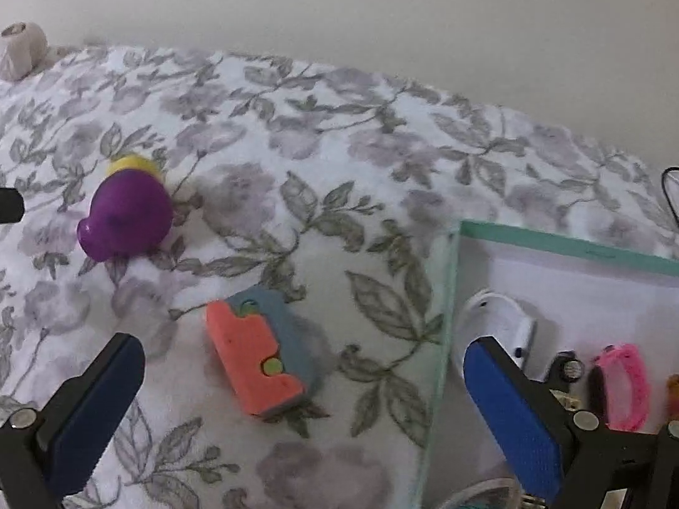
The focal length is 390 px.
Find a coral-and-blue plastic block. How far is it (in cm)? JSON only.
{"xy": [263, 351], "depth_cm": 19.1}
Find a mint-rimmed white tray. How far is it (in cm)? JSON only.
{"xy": [582, 249], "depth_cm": 20.7}
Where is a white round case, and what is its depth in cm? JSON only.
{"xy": [494, 321], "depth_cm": 20.5}
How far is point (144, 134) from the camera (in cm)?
34.4
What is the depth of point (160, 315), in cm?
22.7
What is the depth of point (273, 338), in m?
0.197
